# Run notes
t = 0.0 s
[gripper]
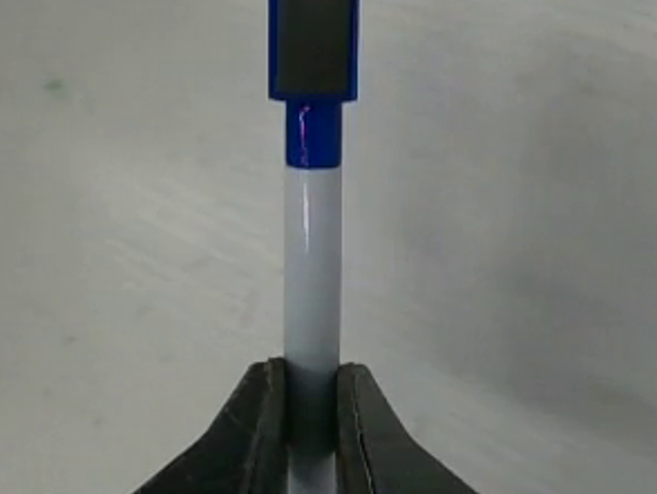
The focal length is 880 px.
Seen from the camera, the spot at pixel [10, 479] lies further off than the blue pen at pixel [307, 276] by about 124 millimetres.
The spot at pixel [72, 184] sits 239 millimetres from the camera.
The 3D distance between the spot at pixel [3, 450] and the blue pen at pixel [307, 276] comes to 165 millimetres.
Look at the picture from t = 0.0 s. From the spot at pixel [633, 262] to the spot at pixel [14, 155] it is 166 millimetres.
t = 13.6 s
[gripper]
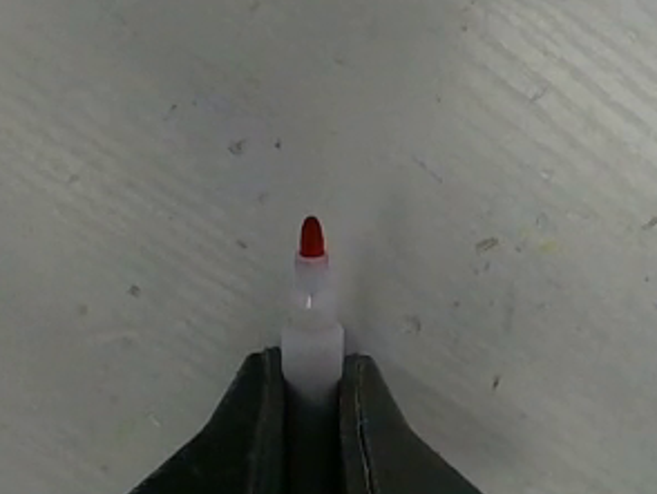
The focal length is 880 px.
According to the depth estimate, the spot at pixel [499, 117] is 142 millimetres from the camera.
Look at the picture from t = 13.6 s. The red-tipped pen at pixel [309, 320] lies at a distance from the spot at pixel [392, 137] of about 33 millimetres.
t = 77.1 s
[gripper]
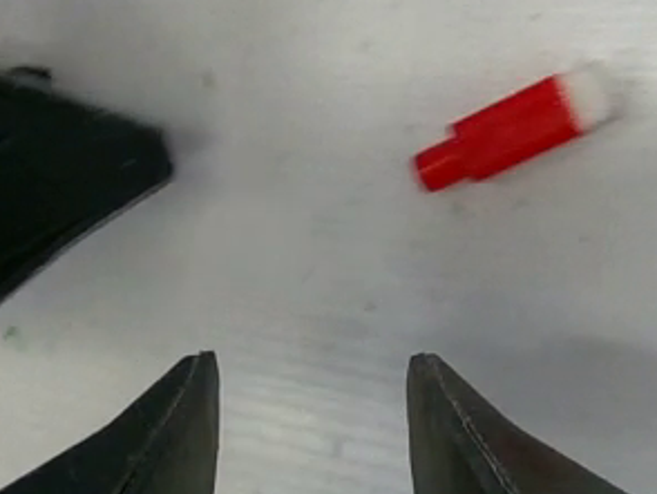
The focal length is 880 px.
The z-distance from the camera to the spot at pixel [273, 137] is 201 millimetres.
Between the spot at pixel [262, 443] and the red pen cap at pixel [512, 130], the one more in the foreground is the red pen cap at pixel [512, 130].
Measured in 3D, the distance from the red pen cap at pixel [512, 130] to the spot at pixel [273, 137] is 57 millimetres.
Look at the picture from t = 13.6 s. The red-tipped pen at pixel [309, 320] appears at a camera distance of 145 millimetres.
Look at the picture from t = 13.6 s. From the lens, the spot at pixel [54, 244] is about 151 millimetres away.
